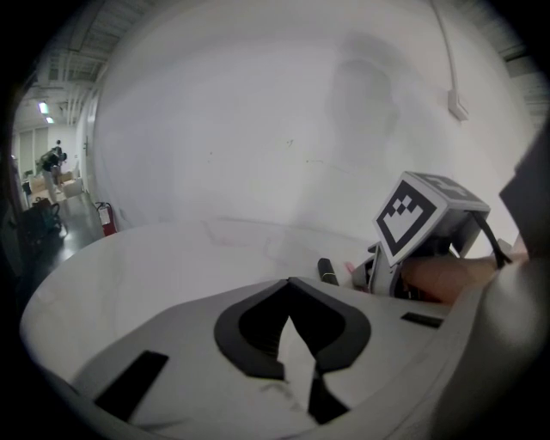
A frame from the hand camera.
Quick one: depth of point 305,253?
about 10.1 in

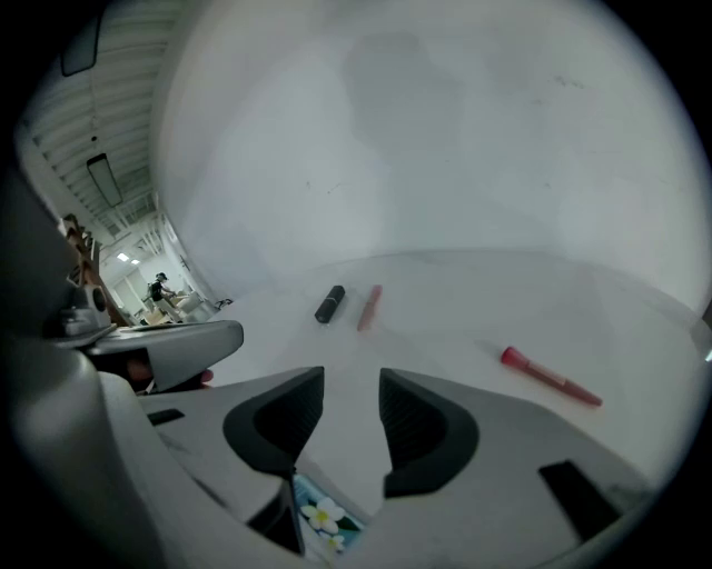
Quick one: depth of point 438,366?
about 5.8 in

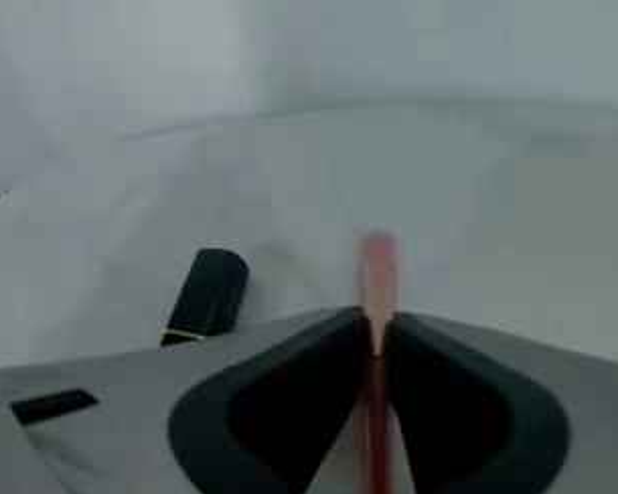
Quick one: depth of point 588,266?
about 3.9 in

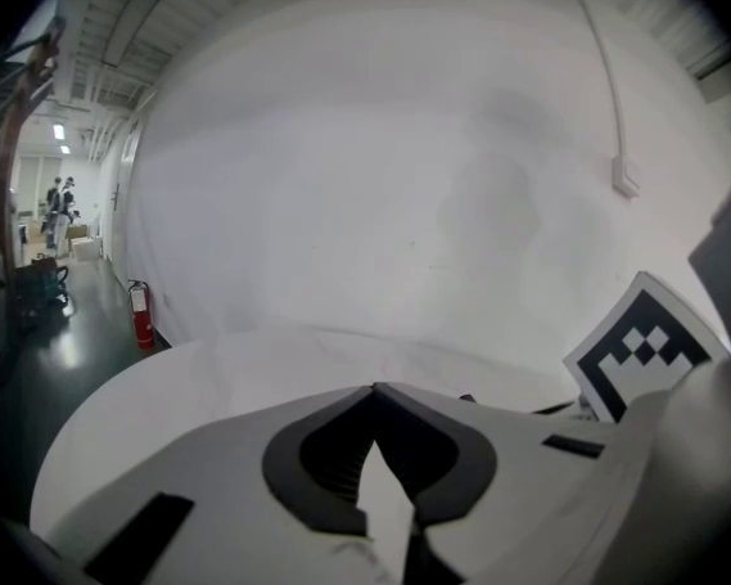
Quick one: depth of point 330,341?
about 14.5 in

